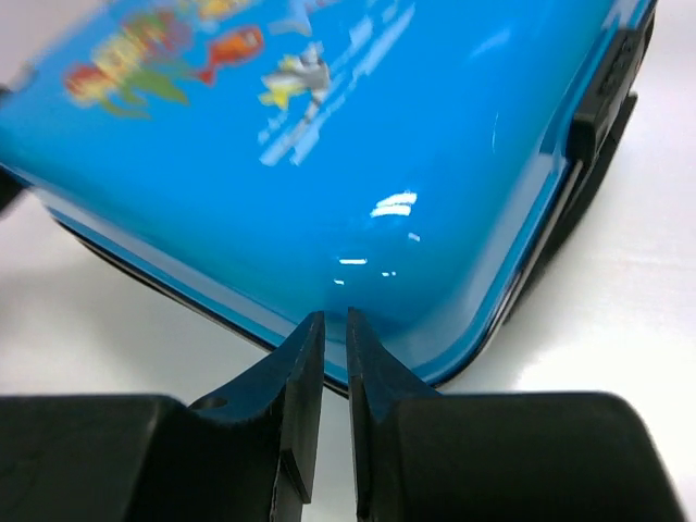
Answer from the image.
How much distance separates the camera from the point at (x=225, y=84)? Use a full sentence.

From the viewpoint of this photo, the point at (x=225, y=84) is 23.4 centimeters away.

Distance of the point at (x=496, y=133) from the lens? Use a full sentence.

From where the picture was taken, the point at (x=496, y=133) is about 18.2 centimeters away.

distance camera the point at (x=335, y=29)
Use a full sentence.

The camera is separated from the point at (x=335, y=29) by 23.6 centimeters.

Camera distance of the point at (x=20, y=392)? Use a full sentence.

In camera coordinates, the point at (x=20, y=392) has a depth of 44.8 centimeters.

